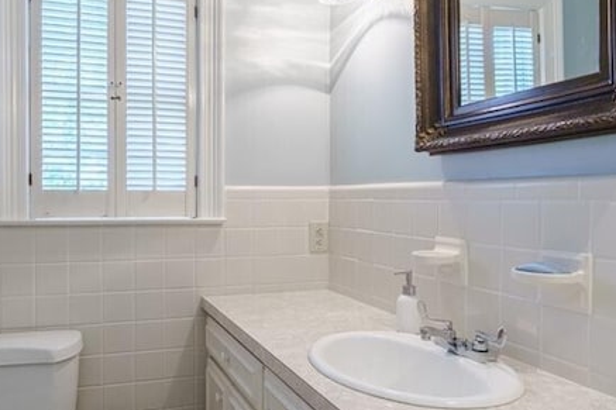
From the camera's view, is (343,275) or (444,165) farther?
(343,275)

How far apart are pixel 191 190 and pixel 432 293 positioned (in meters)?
0.97

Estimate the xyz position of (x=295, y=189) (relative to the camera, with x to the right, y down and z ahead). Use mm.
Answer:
(-54, -64, 2236)

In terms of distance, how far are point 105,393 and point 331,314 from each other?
881 millimetres

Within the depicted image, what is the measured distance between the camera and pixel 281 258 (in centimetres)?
222

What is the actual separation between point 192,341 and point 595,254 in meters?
1.43

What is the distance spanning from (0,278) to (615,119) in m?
1.84

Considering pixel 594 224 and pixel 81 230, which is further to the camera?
pixel 81 230

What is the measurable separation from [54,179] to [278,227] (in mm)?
868

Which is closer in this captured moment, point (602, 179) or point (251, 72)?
point (602, 179)

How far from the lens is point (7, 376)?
1.65 metres

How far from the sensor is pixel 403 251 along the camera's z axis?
5.87 feet

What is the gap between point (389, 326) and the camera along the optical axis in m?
1.69

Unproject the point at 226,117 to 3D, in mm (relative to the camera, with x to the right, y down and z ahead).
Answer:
(-318, -340, 2101)

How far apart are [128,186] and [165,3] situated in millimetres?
708

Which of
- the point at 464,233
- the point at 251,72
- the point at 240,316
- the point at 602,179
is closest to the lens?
the point at 602,179

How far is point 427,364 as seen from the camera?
1.42 m

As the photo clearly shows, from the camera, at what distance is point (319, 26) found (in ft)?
7.37

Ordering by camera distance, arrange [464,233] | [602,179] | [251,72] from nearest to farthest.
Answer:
[602,179] < [464,233] < [251,72]

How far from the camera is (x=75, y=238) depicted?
1.90m

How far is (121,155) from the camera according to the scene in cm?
196

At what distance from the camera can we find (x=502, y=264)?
140 cm

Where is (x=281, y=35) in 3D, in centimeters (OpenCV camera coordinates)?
(-11, -68, 218)
